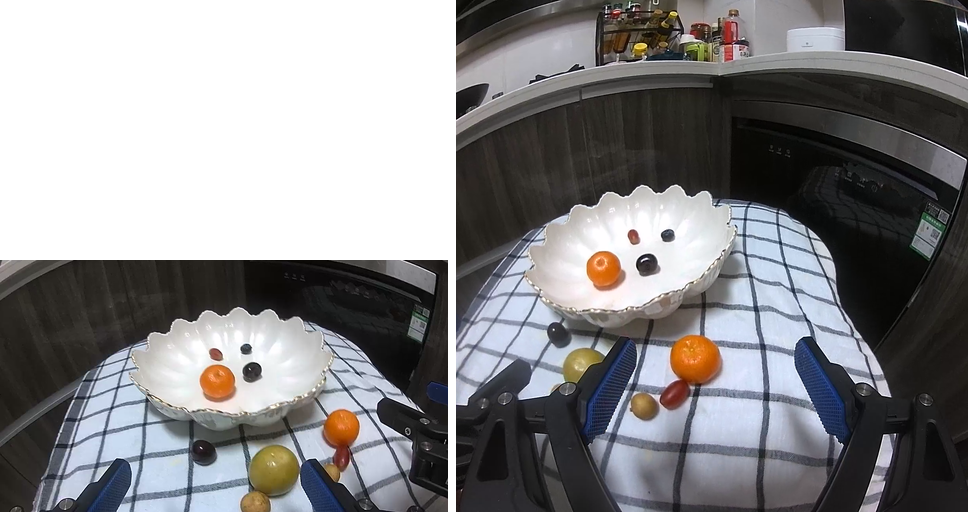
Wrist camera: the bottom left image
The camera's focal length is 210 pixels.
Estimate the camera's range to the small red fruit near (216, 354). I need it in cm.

35.8 cm

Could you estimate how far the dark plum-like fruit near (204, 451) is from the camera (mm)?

213 mm

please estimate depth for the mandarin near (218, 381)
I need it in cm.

26.9 cm

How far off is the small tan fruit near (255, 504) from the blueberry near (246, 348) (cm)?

27.3 cm

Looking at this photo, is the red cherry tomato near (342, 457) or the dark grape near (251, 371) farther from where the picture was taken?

the dark grape

